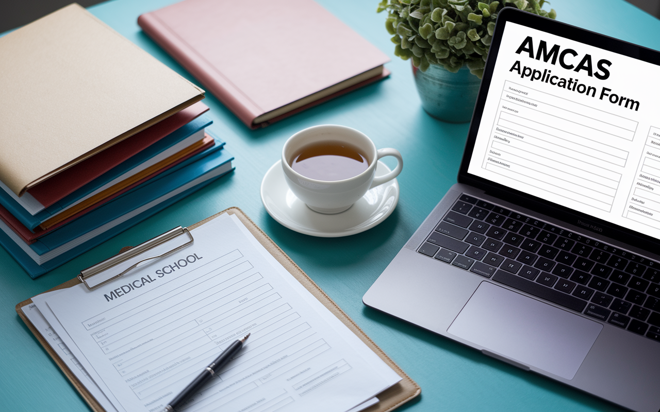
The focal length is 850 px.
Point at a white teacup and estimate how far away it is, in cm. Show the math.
Pixel: (334, 188)
Edge pixels: (284, 171), (402, 165)
Size in the image = sqrt((402 - 284)**2 + (171 - 165)**2) = 118 px
Actual size ~ 11.8 cm
Distance from the camera = focal length * actual size / size in the image = 850 * 11.8 / 118 = 85.0 cm
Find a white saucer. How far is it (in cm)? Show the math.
Pixel: (325, 222)
Edge pixels: (261, 201), (393, 209)
Size in the image = sqrt((393 - 261)**2 + (209 - 201)**2) = 132 px
Actual size ~ 13.7 cm
Distance from the camera = focal length * actual size / size in the image = 850 * 13.7 / 132 = 88.2 cm
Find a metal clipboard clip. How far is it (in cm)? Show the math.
Pixel: (133, 254)
Edge pixels: (80, 280), (188, 231)
Size in the image = sqrt((188 - 80)**2 + (280 - 231)**2) = 119 px
Actual size ~ 11.6 cm
Distance from the camera = focal length * actual size / size in the image = 850 * 11.6 / 119 = 82.9 cm
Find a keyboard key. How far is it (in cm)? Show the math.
Pixel: (539, 291)
Edge pixels: (494, 274), (584, 307)
Size in the image = sqrt((584 - 494)**2 + (307 - 274)**2) = 96 px
Actual size ~ 9.0 cm
Distance from the camera = focal length * actual size / size in the image = 850 * 9.0 / 96 = 79.7 cm
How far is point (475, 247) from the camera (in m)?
0.835
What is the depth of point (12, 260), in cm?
85.0
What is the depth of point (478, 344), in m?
0.763
